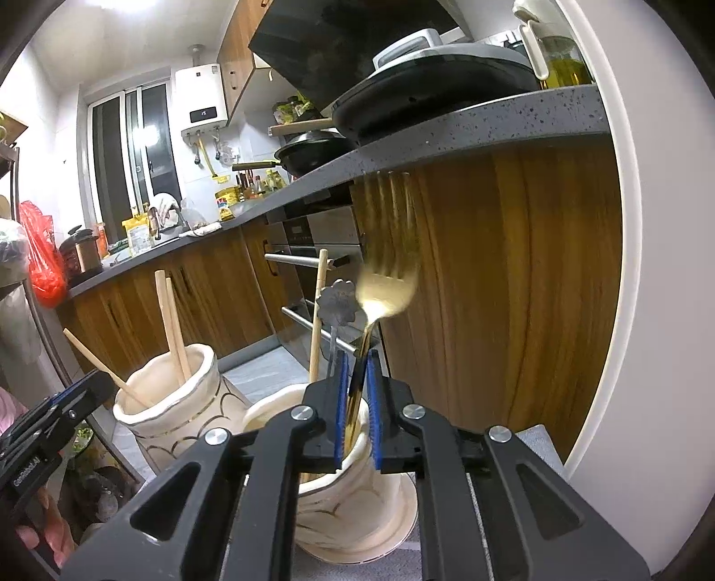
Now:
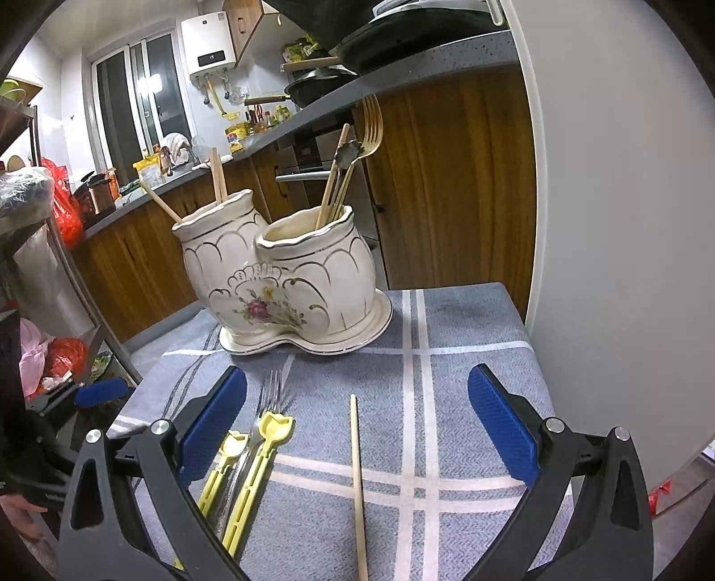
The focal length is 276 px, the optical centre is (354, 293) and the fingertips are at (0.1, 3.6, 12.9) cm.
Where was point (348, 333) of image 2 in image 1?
[364, 544]
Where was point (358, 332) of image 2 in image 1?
[377, 542]
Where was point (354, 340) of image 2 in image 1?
[373, 552]
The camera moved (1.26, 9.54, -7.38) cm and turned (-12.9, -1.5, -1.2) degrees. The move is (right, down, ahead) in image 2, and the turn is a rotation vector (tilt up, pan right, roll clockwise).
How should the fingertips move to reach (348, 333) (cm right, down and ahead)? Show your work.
Same point in image 1: (364, 544)
Lens distortion: too large to triangulate
Depth by eye ≈ 22.6 cm
Right of the camera = (x - centre x) × depth / focal length = (348 - 354) × 22.6 / 276 = -0.5 cm
Down from the camera = (y - centre y) × depth / focal length = (333 - 293) × 22.6 / 276 = 3.3 cm
From the fingertips = (right, down, depth) - fingertips = (-0.5, 3.3, 22.6) - (0.1, 3.6, 12.9) = (-0.6, -0.3, 9.7) cm
Between the fingers? no
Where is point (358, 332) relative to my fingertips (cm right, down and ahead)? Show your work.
Same point in image 1: (377, 542)
Lens distortion: too large to triangulate
Depth by eye ≈ 22.9 cm
Right of the camera = (x - centre x) × depth / focal length = (358 - 354) × 22.9 / 276 = 0.3 cm
Down from the camera = (y - centre y) × depth / focal length = (332 - 293) × 22.9 / 276 = 3.2 cm
From the fingertips = (right, down, depth) - fingertips = (0.3, 3.2, 22.9) - (0.1, 3.6, 12.9) = (0.2, -0.4, 10.0) cm
Between the fingers? no
